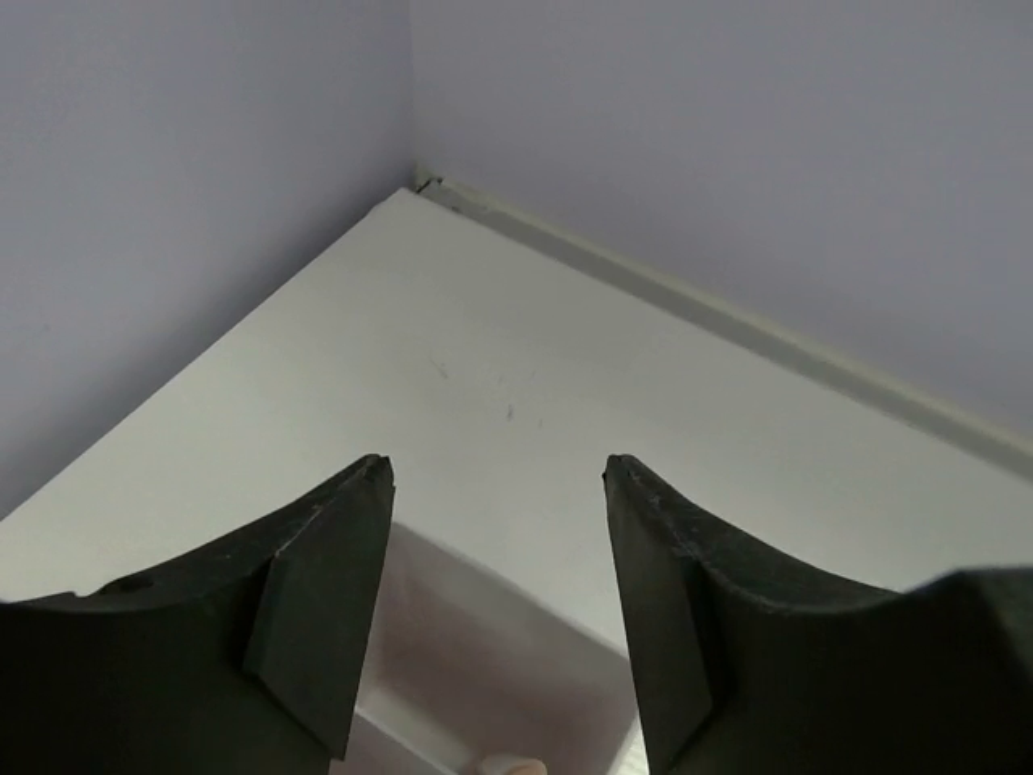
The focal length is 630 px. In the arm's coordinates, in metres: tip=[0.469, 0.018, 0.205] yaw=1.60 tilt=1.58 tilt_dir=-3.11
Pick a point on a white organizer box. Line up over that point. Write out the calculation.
White organizer box: at (536, 674)
Going straight down, the gripper lands at: (475, 589)
Offset right in the picture ≈ 0.024 m
Offset up in the picture ≈ -0.017 m
Picture right, in the arm's axes = (cos(yaw), sin(yaw)) = (cos(1.60), sin(1.60)) = (-0.029, 1.000)
Picture up, in the arm's axes = (-sin(yaw), cos(yaw)) = (-1.000, -0.029)
Move = offset right · picture right + offset up · picture up = 0.024 · (-0.029, 1.000) + (-0.017) · (-1.000, -0.029) = (0.016, 0.024) m
New position = tip + move = (0.469, 0.018) + (0.016, 0.024) = (0.485, 0.042) m
Distance to move = √(0.016² + 0.024²) = 0.029 m
Lined up already (within 0.02 m)? 0.029 ≥ 0.02, so no
